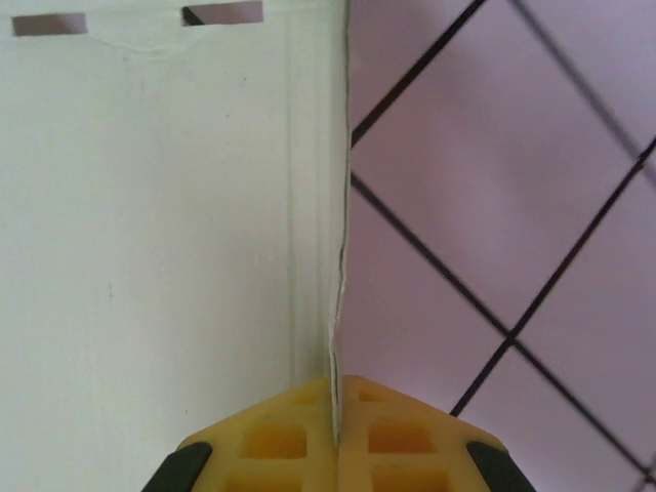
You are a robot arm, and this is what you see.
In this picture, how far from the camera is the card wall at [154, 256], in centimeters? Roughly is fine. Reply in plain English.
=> The estimated depth of the card wall at [154, 256] from the camera is 12 centimeters.
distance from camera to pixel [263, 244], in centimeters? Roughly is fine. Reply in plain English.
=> In this image, the depth of pixel [263, 244] is roughly 13 centimeters.
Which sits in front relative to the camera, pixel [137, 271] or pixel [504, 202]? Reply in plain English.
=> When pixel [137, 271] and pixel [504, 202] are compared by distance to the camera, the closer is pixel [137, 271].
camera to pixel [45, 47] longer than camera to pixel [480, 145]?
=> No.
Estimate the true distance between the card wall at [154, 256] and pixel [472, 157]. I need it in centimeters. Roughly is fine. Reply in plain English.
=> As the crow flies, the card wall at [154, 256] to pixel [472, 157] is 12 centimeters.
